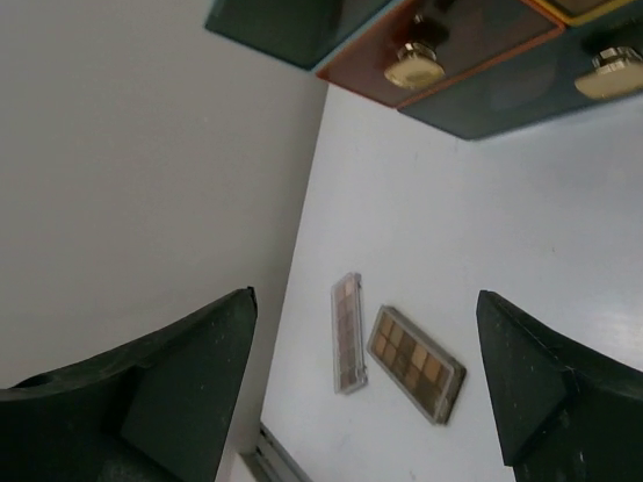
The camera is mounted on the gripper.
Q1. In order to align with the brown-toned palette seen at (430, 375), should the arm translate left or right?
A1. right

Q2. How deep is the brown-toned palette seen at (430, 375) relative to the fingertips, in the gripper's pointing direction? Answer in cm. Number only.
A2. 7.9

